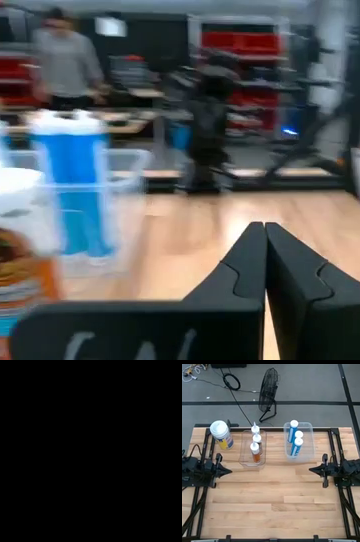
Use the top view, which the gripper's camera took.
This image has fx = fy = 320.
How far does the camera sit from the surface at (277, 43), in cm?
415.0
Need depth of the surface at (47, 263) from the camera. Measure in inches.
9.5
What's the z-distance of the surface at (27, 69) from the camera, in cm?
446.9
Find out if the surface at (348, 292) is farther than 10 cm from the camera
no
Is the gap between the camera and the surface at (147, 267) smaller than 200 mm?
no
